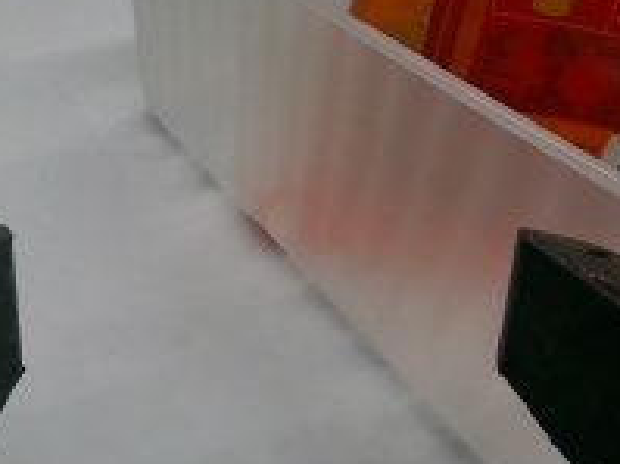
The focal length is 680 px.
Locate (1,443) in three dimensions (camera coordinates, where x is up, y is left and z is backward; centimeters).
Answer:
(-5.6, 8.0, -16.6)

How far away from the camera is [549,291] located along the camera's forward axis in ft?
0.32

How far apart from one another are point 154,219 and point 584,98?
0.14m

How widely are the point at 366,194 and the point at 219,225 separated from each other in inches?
2.89

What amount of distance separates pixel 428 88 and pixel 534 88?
0.08 m

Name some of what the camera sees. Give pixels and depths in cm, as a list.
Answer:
- translucent tub (347, 151): 18.5 cm

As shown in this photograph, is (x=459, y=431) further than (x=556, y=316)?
Yes

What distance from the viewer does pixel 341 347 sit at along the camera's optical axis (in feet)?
0.69

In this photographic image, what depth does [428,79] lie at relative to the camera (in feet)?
0.50

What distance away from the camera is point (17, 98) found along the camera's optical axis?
282 millimetres

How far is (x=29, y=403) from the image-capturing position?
0.578 feet

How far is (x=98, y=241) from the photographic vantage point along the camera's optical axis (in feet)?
0.74

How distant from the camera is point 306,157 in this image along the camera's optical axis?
203 mm

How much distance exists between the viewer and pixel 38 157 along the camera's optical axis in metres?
0.25

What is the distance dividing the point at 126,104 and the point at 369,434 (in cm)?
17.9

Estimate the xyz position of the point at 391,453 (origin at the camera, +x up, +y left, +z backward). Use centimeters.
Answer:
(-5.9, -2.1, -18.5)

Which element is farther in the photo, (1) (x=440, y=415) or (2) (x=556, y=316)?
(1) (x=440, y=415)

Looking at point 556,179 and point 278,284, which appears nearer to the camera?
point 556,179
